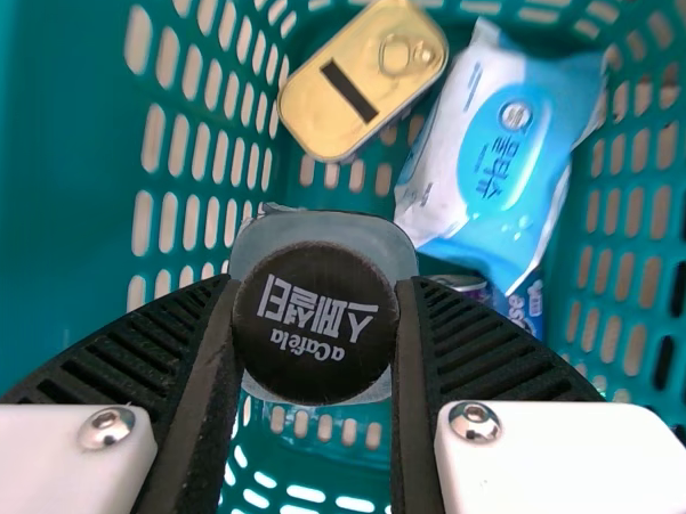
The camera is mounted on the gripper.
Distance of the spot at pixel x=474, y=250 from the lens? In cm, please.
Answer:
26.7
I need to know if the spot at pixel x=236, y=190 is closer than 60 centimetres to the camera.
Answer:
Yes
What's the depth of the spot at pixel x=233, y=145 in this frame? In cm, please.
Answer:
23.7
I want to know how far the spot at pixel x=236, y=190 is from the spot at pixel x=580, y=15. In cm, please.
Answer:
21.9
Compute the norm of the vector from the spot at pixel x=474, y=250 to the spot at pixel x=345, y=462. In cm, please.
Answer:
18.4
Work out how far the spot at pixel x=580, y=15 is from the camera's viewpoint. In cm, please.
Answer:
24.6
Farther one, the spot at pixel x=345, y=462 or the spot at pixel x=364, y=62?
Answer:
spot at pixel x=345, y=462
